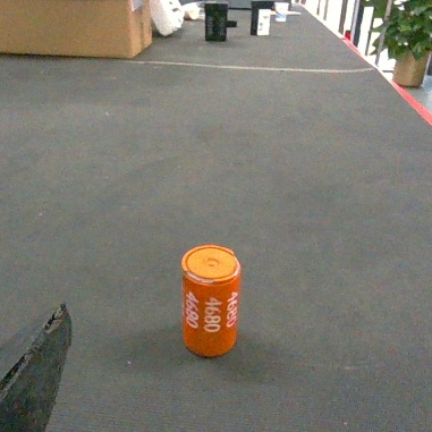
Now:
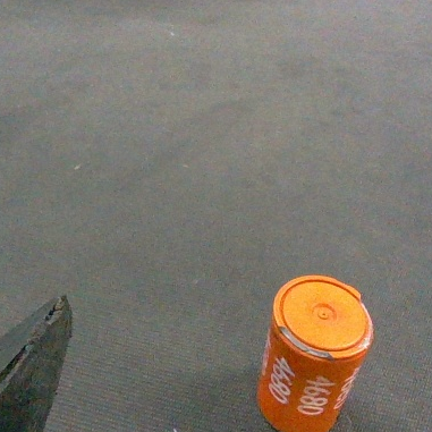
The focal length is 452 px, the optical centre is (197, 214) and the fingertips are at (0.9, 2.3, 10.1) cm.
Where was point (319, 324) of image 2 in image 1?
[209, 268]
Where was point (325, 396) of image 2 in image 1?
[218, 314]
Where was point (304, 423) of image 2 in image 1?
[211, 341]
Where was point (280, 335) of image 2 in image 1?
[186, 275]
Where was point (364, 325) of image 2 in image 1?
[234, 265]
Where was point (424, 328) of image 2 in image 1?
[293, 290]
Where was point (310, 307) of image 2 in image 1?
[203, 260]
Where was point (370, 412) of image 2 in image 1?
[256, 338]
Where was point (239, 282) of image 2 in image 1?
[168, 276]
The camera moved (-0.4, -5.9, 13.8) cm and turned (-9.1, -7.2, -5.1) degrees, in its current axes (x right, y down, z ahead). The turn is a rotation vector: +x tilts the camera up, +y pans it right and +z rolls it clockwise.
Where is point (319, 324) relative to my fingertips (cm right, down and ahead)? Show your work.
In image 1: (209, 268)
Lens distortion: small
Without the rotation = (209, 268) rotated by (9.1, 7.2, 5.1) degrees = (264, 200)
Shift in y = 200 - 324 = -124 px
Pixels from centre = 200 - 214 = -14 px
Depth = (focal length × move down - pixels from centre × move ahead) / shift = (452 × (-5.9) - (-14) × 13.8) / (-124) = (-2666.8 - (-193.2)) / (-124) = -2473.6 / (-124) = 19.9 cm
Right of the camera = (x - centre x) × depth / focal length = (319 - 197) × 19.9 / 452 = 5.4 cm
Down from the camera = (y - centre y) × depth / focal length = (324 - 214) × 19.9 / 452 = 4.8 cm
Offset = (right, down, depth) - fingertips = (5.4, 4.8, 19.9) - (0.9, 2.3, 10.1) = (4.5, 2.5, 9.8) cm
Between the fingers? no
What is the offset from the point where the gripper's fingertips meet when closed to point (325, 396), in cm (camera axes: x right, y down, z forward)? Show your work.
In image 1: (218, 314)
Lens distortion: small
Without the rotation = (218, 314) rotated by (9.1, 7.2, 5.1) degrees = (269, 245)
Shift in y = 245 - 396 = -151 px
Pixels from centre = 245 - 214 = 31 px
Depth = (focal length × move down - pixels from centre × move ahead) / shift = (452 × (-5.9) - 31 × 13.8) / (-151) = (-2666.8 - 427.8) / (-151) = -3094.6 / (-151) = 20.5 cm
Right of the camera ≈ 5.9 cm
Down from the camera ≈ 8.4 cm
Offset = (right, down, depth) - fingertips = (5.9, 8.4, 20.5) - (0.9, 2.3, 10.1) = (5.0, 6.1, 10.4) cm
Between the fingers? no
